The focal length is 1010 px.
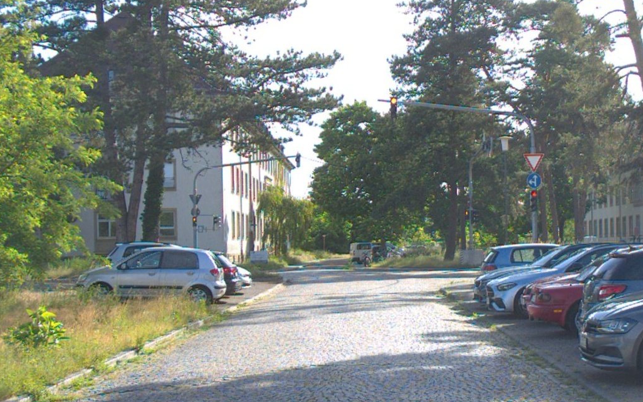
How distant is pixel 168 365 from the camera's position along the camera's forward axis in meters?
13.9

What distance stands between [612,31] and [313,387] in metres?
34.6

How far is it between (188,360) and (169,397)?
149 inches

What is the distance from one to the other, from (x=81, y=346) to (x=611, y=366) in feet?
23.1

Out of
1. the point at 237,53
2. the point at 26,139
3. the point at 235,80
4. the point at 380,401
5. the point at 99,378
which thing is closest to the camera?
the point at 380,401

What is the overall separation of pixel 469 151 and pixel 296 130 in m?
26.6

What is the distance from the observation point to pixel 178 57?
48.4 metres

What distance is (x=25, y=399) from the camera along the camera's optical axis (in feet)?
35.1

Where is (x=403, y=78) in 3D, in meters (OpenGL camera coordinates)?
(5.56, 7.89, -68.61)

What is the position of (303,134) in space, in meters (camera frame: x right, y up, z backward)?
(-0.82, 2.87, -46.20)

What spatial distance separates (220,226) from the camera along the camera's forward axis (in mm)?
75187

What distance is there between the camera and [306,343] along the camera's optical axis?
15.9 m

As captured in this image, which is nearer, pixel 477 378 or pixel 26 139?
pixel 477 378

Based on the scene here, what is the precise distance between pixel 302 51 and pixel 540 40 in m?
22.8

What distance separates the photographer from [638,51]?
44.3 metres

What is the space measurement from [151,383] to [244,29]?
37.5m

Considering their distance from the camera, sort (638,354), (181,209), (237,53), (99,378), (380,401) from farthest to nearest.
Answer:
1. (181,209)
2. (237,53)
3. (99,378)
4. (638,354)
5. (380,401)

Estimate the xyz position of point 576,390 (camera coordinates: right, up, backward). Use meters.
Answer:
(2.83, -2.00, -10.99)

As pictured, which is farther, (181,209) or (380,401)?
(181,209)

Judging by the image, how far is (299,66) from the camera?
4657 cm

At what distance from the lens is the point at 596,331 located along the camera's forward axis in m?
11.6

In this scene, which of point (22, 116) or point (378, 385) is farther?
point (22, 116)

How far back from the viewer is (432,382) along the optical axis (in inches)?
445
